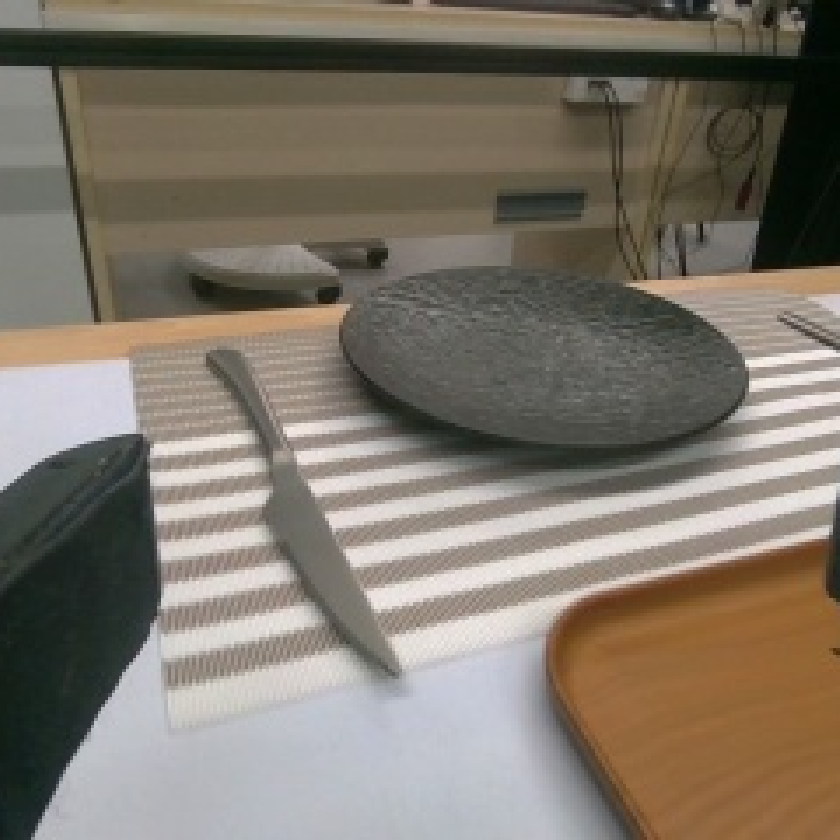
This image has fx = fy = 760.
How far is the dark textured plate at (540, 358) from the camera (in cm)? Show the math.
Real size ≈ 20.1 cm
Edge pixels: (340, 337), (748, 378)
Apparent size = √((748 - 340)² + (378 - 337)²) = 410 px
Depth = focal length · real size / apparent size = 760 · 20.1 / 410 = 37.3 cm
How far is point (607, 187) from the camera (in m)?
1.628
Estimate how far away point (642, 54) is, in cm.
117.6
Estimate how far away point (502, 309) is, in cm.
45.1
